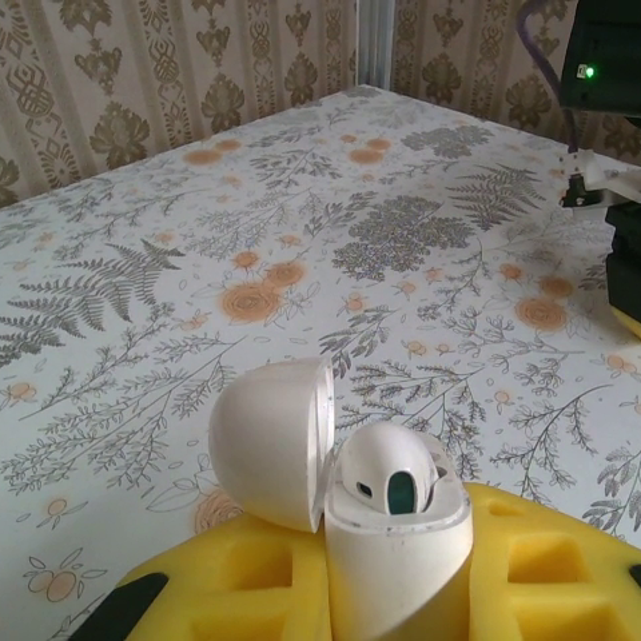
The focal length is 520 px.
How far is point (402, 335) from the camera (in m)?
0.370
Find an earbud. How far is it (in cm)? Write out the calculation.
Position in the image: (387, 468)
Endpoints: (341, 451), (433, 484)
Span in the image = √((433 - 341)² + (484 - 451)²) = 98 px
True span ≈ 1.3 cm
Distance from the camera = focal length × true span / span in the image = 520 × 1.3 / 98 = 6.9 cm
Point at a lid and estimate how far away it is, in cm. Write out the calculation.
Position in the image: (271, 433)
Endpoints: (271, 365), (271, 521)
Span in the image = 521 - 365 = 156 px
True span ≈ 2.1 cm
Distance from the camera = focal length × true span / span in the image = 520 × 2.1 / 156 = 7.0 cm
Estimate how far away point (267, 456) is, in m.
0.064
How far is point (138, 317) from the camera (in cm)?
36.8
